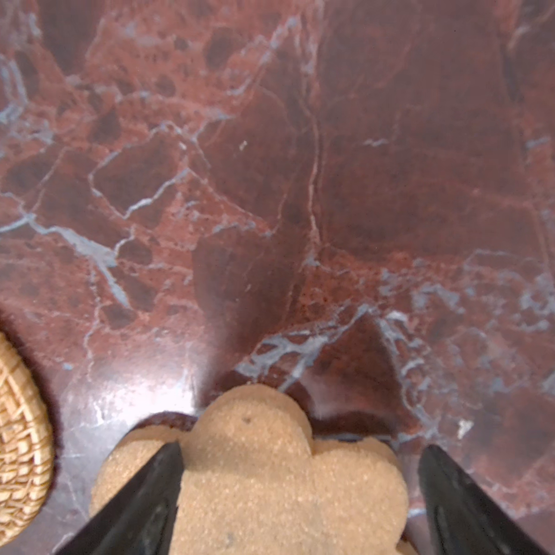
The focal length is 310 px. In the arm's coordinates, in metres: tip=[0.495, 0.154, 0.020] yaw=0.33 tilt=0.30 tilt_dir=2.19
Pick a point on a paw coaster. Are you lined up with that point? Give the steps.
Paw coaster: at (278, 492)
Going straight down, the gripper lands at: (292, 457)
Gap right in the picture ≈ -0.004 m
Gap up in the picture ≈ -0.012 m
Picture right, in the arm's axes = (cos(yaw), sin(yaw)) = (cos(0.33), sin(0.33)) = (0.946, 0.324)
Picture up, in the arm's axes = (-sin(yaw), cos(yaw)) = (-0.324, 0.946)
Move = gap right * picture right + gap up * picture up = -0.004 * (0.946, 0.324) + (-0.012) * (-0.324, 0.946) = (0.000, -0.013) m
New position = tip + move = (0.495, 0.154) + (0.000, -0.013) = (0.495, 0.141) m
Distance to move = sqrt(0.000^2 + (-0.013)^2) = 0.013 m
Lined up (within 0.02 m)? 0.013 < 0.02, so yes
